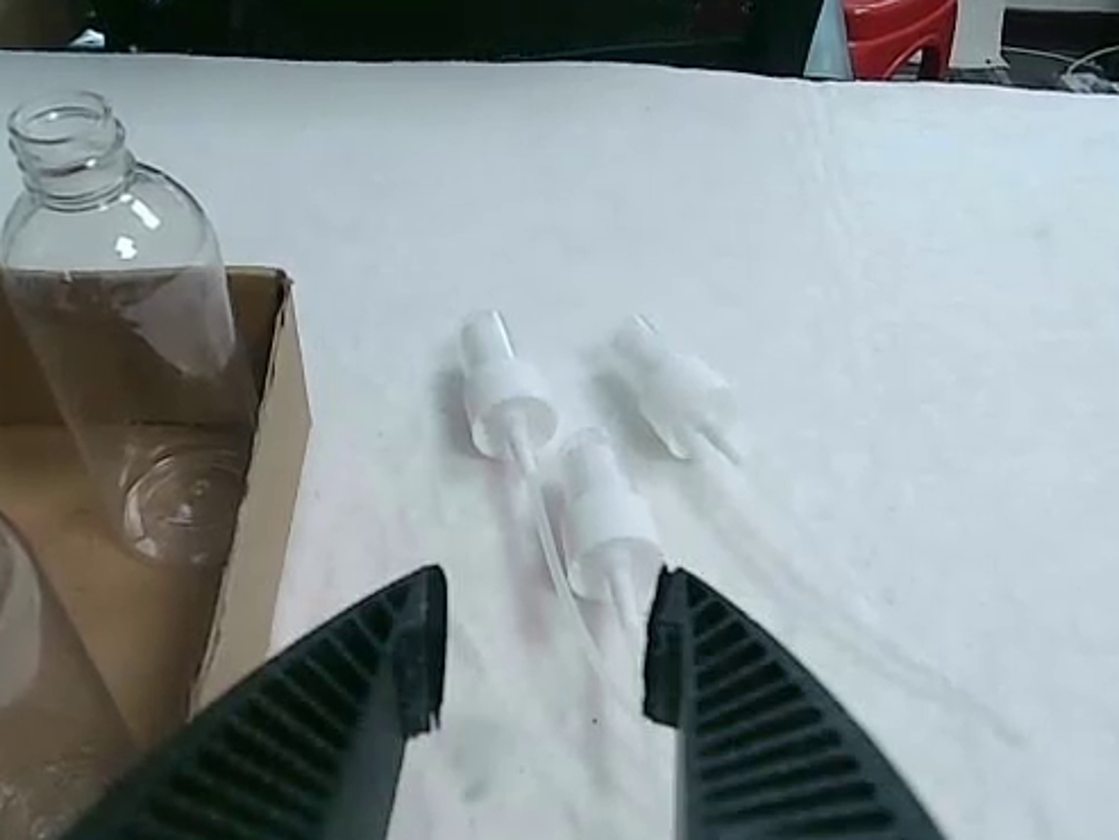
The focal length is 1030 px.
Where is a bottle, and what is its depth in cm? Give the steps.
Location: (116, 294)
Opposite edges: (45, 368), (226, 285)
Apparent size = sqrt((226 - 45)^2 + (368 - 285)^2) = 199 px
True size ≈ 4.0 cm
Depth = focal length * true size / apparent size = 1030 * 4.0 / 199 = 20.7 cm
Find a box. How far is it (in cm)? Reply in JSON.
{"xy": [173, 636], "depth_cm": 24.7}
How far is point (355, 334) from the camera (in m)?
0.33
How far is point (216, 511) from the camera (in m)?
0.25
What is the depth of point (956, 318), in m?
0.33
